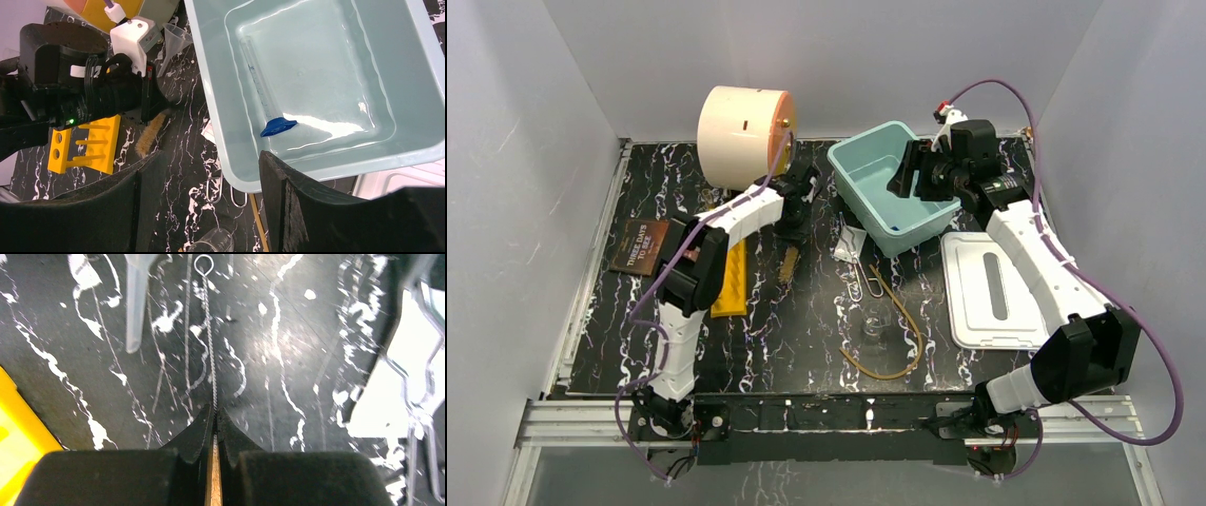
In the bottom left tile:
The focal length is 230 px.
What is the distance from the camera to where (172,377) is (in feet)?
0.477

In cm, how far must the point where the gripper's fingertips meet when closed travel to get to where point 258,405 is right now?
3.0

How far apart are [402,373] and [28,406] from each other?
247mm

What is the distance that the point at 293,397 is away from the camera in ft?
0.503

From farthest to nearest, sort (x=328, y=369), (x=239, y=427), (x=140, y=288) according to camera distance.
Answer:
(x=239, y=427) > (x=328, y=369) > (x=140, y=288)

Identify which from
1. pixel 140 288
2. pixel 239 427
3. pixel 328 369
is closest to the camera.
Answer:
pixel 140 288

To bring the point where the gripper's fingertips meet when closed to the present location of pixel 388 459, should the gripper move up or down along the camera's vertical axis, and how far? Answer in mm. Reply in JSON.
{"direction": "down", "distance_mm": 44}

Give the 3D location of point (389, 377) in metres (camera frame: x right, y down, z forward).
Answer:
(0.109, -0.003, 0.143)

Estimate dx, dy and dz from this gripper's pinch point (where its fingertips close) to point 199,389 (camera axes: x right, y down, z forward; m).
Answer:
(-0.010, -0.013, 0.000)

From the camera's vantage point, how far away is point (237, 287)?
0.398 feet

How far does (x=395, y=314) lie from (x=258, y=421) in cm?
10.5

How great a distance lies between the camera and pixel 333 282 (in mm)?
120

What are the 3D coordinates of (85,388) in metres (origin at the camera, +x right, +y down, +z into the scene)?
(-0.088, 0.004, 0.149)

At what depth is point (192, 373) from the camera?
14.4 cm

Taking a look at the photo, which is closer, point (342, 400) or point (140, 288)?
point (140, 288)

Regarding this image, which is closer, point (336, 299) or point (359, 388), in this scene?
point (336, 299)

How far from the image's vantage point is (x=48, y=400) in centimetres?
15.3

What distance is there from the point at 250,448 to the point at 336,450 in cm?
12.9

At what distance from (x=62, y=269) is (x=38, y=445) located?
0.118m

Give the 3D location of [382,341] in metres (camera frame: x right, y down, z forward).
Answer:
(0.098, -0.025, 0.135)

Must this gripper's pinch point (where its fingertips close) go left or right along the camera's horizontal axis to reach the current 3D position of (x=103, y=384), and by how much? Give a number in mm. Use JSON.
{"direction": "left", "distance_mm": 73}

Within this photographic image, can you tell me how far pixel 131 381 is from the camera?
14.7cm

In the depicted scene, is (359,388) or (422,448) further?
(422,448)

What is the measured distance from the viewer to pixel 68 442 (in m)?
0.170

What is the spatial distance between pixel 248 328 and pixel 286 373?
0.126 ft

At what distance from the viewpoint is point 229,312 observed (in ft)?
0.417

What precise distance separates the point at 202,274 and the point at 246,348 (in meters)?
0.048
